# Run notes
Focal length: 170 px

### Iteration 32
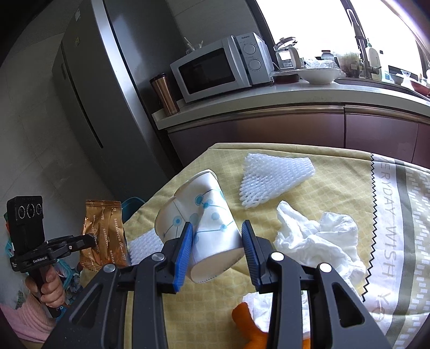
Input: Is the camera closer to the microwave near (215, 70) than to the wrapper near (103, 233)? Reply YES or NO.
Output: NO.

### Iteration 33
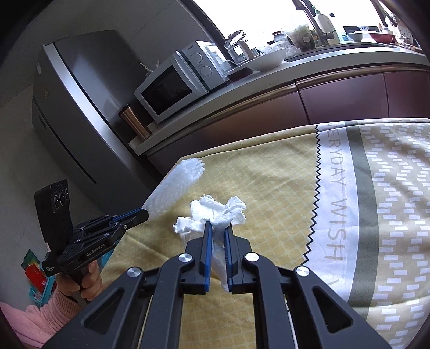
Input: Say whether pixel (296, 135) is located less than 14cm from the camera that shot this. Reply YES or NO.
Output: NO.
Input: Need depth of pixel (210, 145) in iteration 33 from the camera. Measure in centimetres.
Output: 61.7
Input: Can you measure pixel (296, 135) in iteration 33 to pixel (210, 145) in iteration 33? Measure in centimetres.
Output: 41.2
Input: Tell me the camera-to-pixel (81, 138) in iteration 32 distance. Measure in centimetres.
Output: 94.8
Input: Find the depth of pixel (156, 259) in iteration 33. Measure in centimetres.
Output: 22.6
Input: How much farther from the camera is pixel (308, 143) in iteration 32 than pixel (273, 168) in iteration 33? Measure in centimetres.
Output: 23.5
